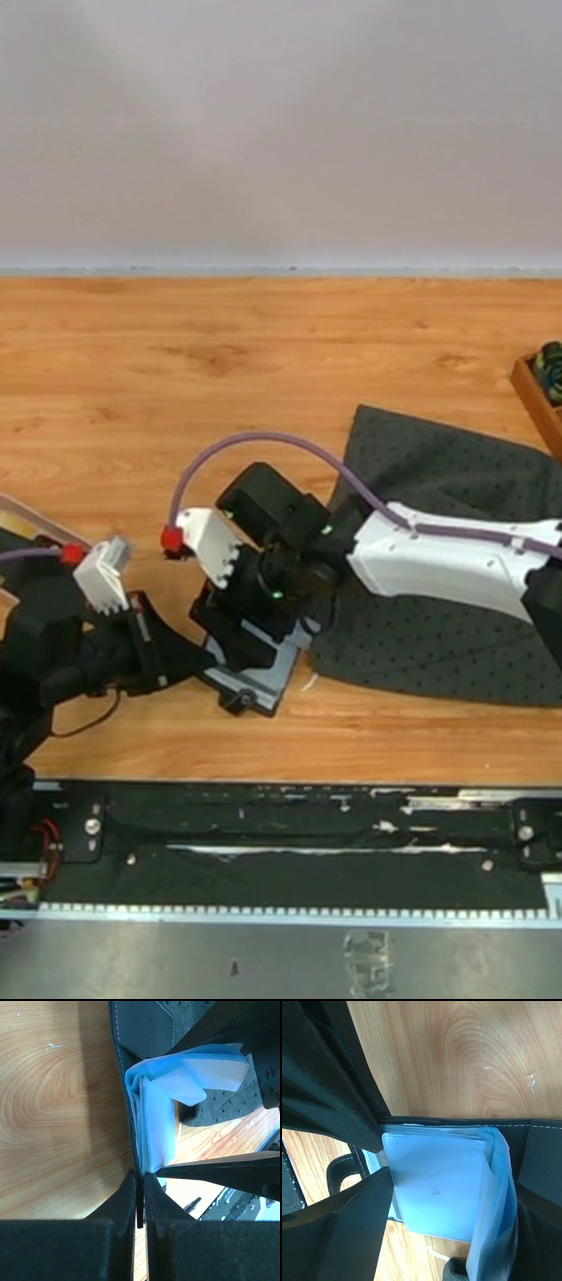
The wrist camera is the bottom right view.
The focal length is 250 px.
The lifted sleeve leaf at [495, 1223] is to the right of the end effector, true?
yes
